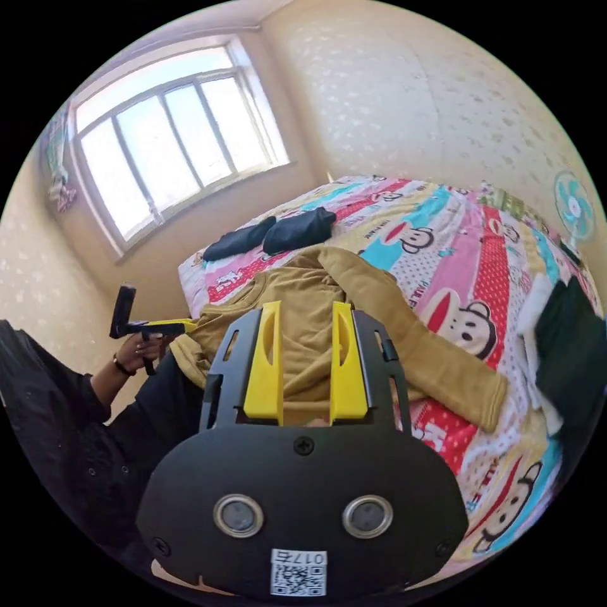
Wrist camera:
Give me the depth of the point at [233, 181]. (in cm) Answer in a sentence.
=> The point at [233, 181] has a depth from the camera of 141.0 cm.
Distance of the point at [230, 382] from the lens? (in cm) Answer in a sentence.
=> The estimated depth of the point at [230, 382] from the camera is 6.9 cm.
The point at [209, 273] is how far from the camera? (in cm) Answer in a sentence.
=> The distance between the lens and the point at [209, 273] is 77.0 cm.
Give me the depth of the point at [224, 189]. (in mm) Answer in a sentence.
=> The camera is separated from the point at [224, 189] by 1380 mm.
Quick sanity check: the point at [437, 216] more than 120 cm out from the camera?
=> no
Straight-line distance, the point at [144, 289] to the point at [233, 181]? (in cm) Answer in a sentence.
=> The point at [144, 289] and the point at [233, 181] are 135.0 cm apart.
